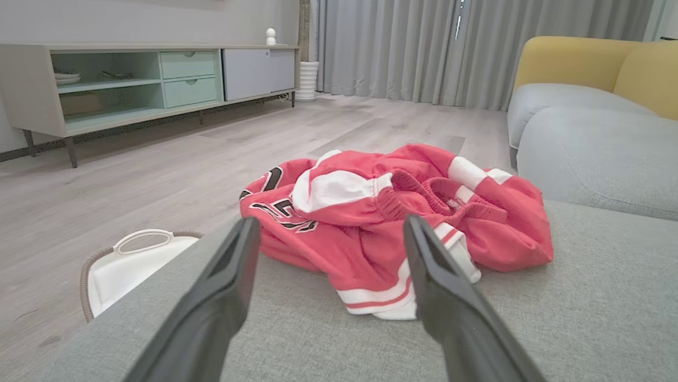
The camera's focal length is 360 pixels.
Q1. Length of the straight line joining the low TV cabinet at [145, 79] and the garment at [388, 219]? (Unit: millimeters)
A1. 1962 millimeters

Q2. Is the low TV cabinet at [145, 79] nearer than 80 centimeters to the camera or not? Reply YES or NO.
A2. NO

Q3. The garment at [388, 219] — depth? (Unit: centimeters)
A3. 26.1 centimeters

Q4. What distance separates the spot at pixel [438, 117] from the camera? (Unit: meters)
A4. 3.022 meters

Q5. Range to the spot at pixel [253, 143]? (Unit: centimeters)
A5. 202.9 centimeters

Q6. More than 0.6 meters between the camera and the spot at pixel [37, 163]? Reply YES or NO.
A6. YES

